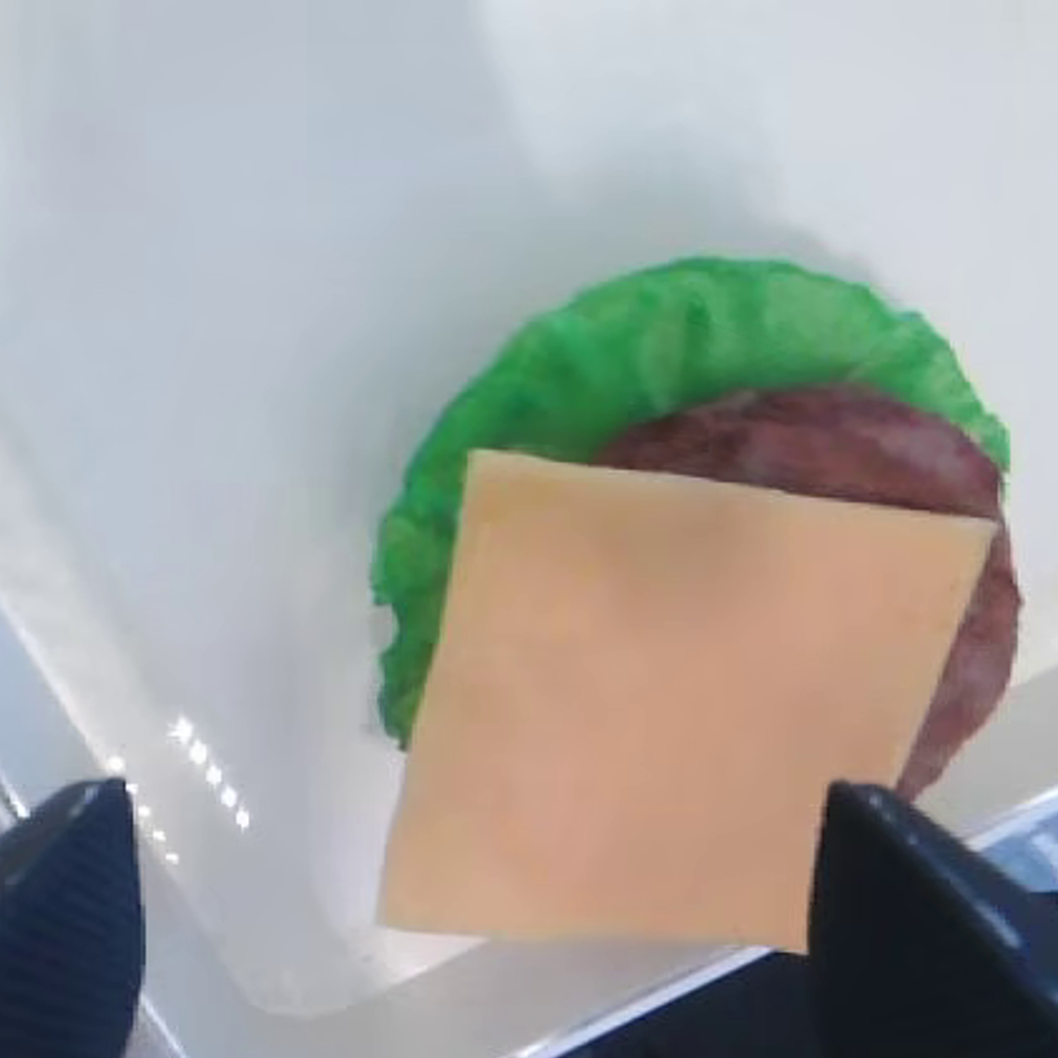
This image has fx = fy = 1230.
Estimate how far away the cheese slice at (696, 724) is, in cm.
19.6
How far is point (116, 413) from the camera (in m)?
0.202
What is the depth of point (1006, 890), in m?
0.094
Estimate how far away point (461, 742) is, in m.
0.188
